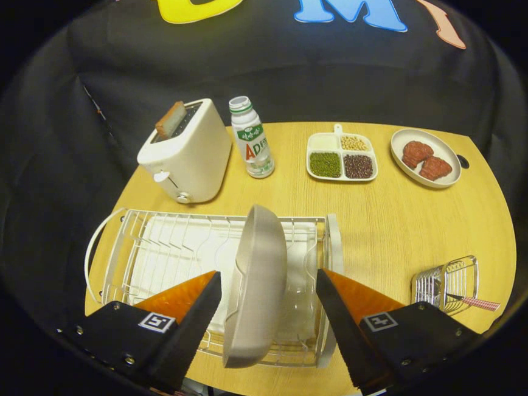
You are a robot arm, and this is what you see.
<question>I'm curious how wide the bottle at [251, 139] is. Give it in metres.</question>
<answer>roughly 0.054 metres</answer>
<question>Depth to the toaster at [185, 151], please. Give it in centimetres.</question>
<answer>roughly 30.0 centimetres</answer>
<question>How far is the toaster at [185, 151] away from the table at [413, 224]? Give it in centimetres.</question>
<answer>roughly 44.1 centimetres</answer>
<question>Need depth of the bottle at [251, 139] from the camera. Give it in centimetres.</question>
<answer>roughly 33.5 centimetres</answer>
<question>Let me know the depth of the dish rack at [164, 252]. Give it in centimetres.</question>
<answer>roughly 34.4 centimetres</answer>
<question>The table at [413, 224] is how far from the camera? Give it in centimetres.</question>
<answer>roughly 31.3 centimetres</answer>
